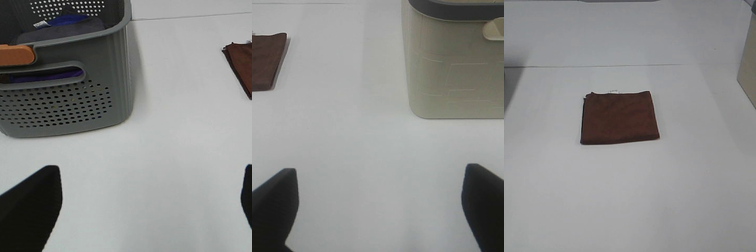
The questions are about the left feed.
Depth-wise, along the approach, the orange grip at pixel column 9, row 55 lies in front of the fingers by 19 cm.
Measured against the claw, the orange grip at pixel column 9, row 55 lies left.
